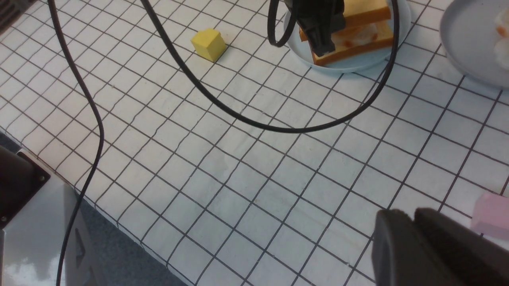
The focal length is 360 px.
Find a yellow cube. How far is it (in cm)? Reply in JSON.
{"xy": [207, 41], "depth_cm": 56.3}
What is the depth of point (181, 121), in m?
0.55
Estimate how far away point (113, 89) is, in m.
0.60
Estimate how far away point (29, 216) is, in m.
0.51
